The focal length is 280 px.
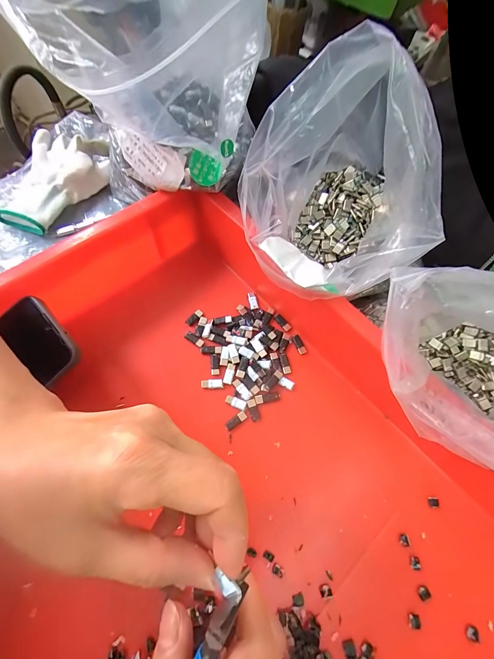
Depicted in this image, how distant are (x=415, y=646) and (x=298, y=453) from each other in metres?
0.154

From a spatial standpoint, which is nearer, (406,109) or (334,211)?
(406,109)

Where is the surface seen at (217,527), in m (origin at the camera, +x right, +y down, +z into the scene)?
(-0.012, 0.080, 0.114)

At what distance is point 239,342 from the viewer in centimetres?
29.7

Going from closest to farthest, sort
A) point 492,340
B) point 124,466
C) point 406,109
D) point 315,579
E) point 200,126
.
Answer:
point 124,466, point 406,109, point 315,579, point 492,340, point 200,126

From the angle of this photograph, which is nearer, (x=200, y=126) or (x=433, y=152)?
(x=433, y=152)

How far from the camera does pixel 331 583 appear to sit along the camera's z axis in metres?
0.224

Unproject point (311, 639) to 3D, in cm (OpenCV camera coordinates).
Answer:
(4.7, 22.9, 20.9)

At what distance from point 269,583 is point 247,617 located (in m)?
0.108

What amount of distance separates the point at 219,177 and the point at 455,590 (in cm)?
39.0

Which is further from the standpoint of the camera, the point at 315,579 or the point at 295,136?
the point at 315,579

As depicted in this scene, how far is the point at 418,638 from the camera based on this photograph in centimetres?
21.3

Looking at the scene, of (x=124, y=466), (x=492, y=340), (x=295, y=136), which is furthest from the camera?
(x=492, y=340)

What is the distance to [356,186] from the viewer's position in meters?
0.278

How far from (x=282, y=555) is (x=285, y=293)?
0.239 metres

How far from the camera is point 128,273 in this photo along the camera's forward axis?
12.16 inches

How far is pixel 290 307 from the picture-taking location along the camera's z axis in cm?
31.1

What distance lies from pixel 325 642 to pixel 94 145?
0.564m

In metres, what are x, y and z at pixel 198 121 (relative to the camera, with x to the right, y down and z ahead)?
(-0.049, -0.213, 0.290)

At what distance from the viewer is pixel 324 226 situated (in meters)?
0.282

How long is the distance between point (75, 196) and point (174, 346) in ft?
0.822

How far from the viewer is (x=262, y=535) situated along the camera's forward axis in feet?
0.773

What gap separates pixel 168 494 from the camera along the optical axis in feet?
0.342
